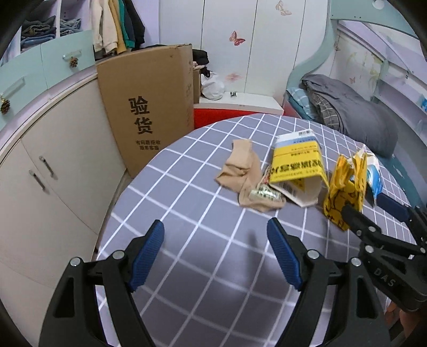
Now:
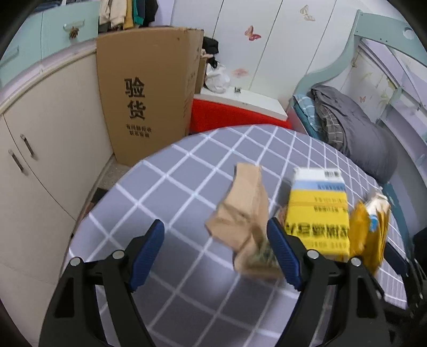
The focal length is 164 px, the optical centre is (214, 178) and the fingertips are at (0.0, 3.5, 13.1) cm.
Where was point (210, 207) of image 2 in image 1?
[217, 168]
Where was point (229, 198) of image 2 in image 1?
[229, 159]
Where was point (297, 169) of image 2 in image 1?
[278, 136]
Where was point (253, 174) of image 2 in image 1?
[246, 145]
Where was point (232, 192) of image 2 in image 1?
[232, 156]
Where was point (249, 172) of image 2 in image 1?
[243, 144]
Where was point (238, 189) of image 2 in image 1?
[235, 155]
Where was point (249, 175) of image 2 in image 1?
[243, 146]
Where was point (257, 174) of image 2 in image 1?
[248, 144]
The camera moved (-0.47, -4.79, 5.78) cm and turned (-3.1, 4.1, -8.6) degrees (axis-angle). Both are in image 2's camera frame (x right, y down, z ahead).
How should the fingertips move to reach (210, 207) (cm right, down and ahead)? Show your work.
Same point in image 1: (217, 168)
Lens distortion: small
Without the rotation = (217, 168) rotated by (3.1, -4.1, 8.6) degrees = (207, 159)
Disparity in y = 159 - 207 = -48 px
Pixels from centre = 159 - 178 = -19 px
Depth = (focal length * move down - pixels from centre * move ahead) / disparity = (164 * (-4.79) - (-19) * 5.78) / (-48) = (-785.56 - (-109.82)) / (-48) = -675.74 / (-48) = 14.1 cm
Right of the camera = (x - centre x) * depth / focal length = (210 - 214) * 14.1 / 164 = -0.3 cm
Down from the camera = (y - centre y) * depth / focal length = (207 - 178) * 14.1 / 164 = 2.5 cm
Offset = (right, down, depth) - fingertips = (-0.3, 2.5, 14.1) - (0.0, 3.5, 13.1) = (-0.3, -1.0, 1.0) cm
Would the fingertips close on that exact spot? maybe
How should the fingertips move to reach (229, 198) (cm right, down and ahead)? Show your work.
Same point in image 1: (229, 159)
Lens distortion: small
Without the rotation = (229, 159) rotated by (3.1, -4.1, 8.6) degrees = (221, 152)
Disparity in y = 152 - 198 = -46 px
Pixels from centre = 152 - 178 = -26 px
Depth = (focal length * move down - pixels from centre * move ahead) / disparity = (164 * (-4.79) - (-26) * 5.78) / (-46) = (-785.56 - (-150.28)) / (-46) = -635.28 / (-46) = 13.8 cm
Right of the camera = (x - centre x) * depth / focal length = (229 - 214) * 13.8 / 164 = 1.3 cm
Down from the camera = (y - centre y) * depth / focal length = (198 - 178) * 13.8 / 164 = 1.7 cm
Offset = (right, down, depth) - fingertips = (1.3, 1.7, 13.8) - (0.0, 3.5, 13.1) = (1.3, -1.8, 0.7) cm
Would the fingertips close on that exact spot? maybe
